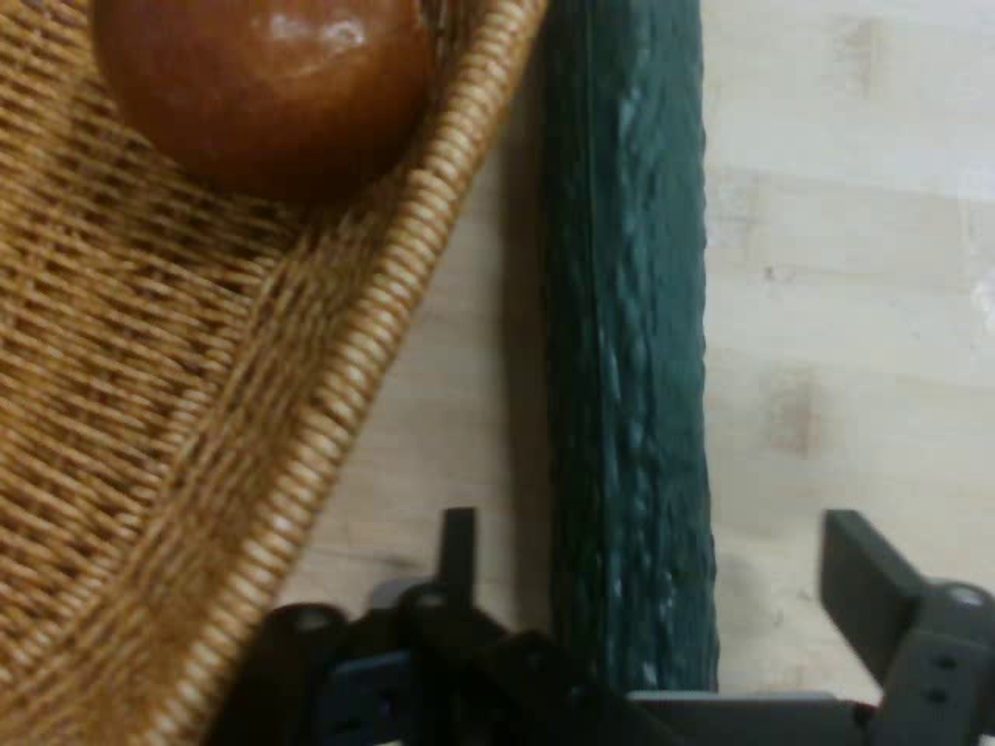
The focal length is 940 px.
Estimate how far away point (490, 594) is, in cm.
21.9
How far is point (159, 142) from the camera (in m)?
0.197
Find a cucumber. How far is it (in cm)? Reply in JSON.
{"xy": [631, 389], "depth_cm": 18.9}
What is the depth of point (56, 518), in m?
0.214
